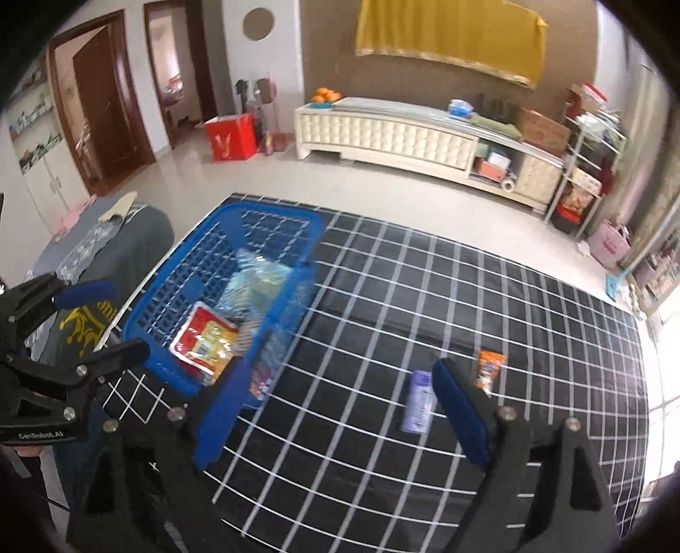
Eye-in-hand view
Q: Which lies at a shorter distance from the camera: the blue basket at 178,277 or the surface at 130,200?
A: the blue basket at 178,277
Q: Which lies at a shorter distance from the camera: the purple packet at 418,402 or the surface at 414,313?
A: the purple packet at 418,402
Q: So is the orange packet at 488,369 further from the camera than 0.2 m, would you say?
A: yes
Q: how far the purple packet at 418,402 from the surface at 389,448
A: 0.065 m
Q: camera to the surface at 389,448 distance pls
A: 0.259 m
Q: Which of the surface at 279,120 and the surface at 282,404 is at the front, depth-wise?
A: the surface at 282,404
